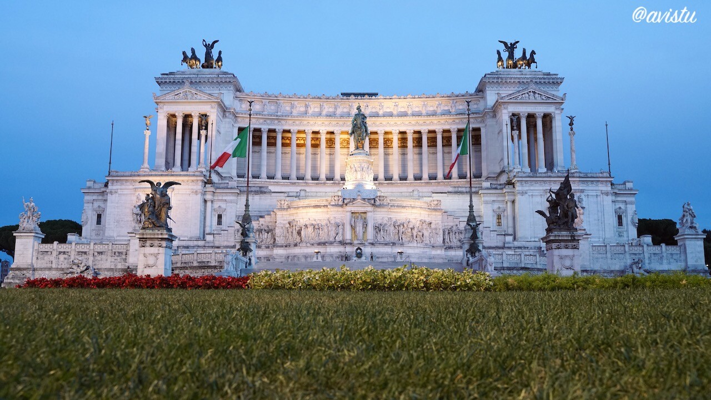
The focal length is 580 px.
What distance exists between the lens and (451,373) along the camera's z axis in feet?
15.1

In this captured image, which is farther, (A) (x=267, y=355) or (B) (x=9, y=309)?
(B) (x=9, y=309)

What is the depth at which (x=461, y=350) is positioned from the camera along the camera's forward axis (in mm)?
5418

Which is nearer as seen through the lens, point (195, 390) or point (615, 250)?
point (195, 390)

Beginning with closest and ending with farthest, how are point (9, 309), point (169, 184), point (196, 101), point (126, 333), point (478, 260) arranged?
point (126, 333) → point (9, 309) → point (169, 184) → point (478, 260) → point (196, 101)

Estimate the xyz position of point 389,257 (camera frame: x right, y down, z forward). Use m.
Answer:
(2.94, 5.04, 50.50)

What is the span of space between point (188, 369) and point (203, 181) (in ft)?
207

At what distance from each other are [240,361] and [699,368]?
12.4ft

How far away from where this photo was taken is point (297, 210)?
179 feet

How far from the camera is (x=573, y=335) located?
6195 millimetres

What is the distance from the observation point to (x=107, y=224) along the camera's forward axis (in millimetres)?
64188

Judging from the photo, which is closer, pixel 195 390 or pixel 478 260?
pixel 195 390

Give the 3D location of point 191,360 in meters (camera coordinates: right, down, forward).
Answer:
(-1.36, 1.33, 4.79)

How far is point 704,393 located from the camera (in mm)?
3984

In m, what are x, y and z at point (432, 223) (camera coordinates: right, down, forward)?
(7.41, 2.22, 55.50)

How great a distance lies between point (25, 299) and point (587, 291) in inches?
525

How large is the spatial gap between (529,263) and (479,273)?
60.8 ft

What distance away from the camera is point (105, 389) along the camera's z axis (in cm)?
394

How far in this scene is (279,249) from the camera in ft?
176

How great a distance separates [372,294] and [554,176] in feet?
176

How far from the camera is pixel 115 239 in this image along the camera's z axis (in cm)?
6372

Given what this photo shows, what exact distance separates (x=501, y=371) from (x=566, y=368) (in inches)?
24.2

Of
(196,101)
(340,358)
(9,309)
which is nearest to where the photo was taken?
(340,358)
